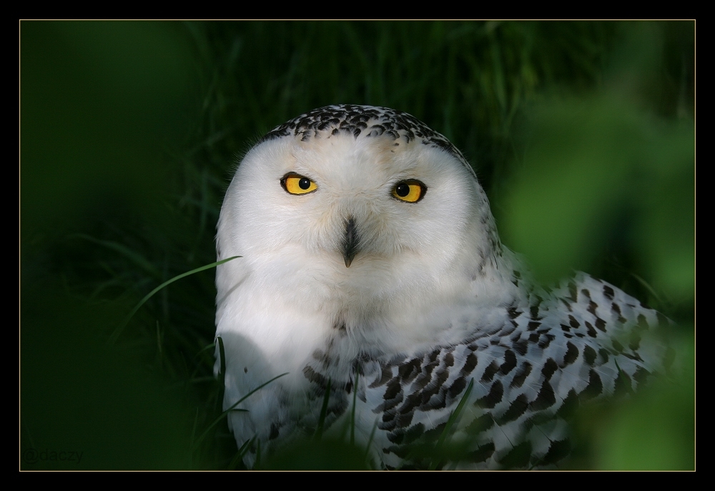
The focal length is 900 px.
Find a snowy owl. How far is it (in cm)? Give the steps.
Pixel: (402, 305)
Opposite edges: (223, 212), (627, 391)
Size in pixels = √((627 − 223)² + (391 − 212)²) = 442 px
Actual size ≈ 26.0 cm
Depth = focal length × actual size / size in pixels = 900 × 26.0 / 442 = 52.9 cm
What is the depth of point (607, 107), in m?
0.296
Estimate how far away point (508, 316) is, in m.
0.544
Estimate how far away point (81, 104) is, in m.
0.310
